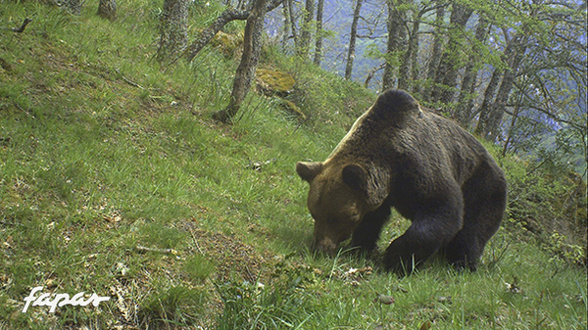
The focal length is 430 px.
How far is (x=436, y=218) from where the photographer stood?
4488 mm

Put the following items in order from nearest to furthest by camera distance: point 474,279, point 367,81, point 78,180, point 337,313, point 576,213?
point 337,313, point 78,180, point 474,279, point 576,213, point 367,81

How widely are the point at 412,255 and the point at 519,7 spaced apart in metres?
6.76

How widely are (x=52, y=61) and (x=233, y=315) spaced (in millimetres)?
4418

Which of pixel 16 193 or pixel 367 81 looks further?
pixel 367 81

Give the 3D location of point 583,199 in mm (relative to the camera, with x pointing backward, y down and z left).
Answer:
(-10141, 801, -6762)

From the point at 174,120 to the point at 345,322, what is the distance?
403cm

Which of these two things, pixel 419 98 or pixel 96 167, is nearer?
pixel 96 167

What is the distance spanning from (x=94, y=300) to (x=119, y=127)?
2912 mm

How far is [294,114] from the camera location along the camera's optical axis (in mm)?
9797

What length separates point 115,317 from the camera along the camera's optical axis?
8.87 ft

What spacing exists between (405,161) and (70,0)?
6011 mm

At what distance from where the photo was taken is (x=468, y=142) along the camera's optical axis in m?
5.54

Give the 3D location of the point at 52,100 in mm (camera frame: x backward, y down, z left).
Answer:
(-4738, -706, 2635)

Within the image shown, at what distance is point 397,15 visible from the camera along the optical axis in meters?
9.17

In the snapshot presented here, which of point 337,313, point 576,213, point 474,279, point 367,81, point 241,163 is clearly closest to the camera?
point 337,313

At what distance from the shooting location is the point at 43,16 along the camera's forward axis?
623 centimetres

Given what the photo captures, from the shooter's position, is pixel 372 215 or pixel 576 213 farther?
pixel 576 213

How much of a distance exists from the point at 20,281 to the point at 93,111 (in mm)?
2924

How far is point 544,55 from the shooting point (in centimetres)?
1107

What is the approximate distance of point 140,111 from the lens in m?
5.79

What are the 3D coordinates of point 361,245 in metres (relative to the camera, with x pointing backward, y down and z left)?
(-5.15, 0.95, -0.80)

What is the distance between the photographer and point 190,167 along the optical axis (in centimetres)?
528
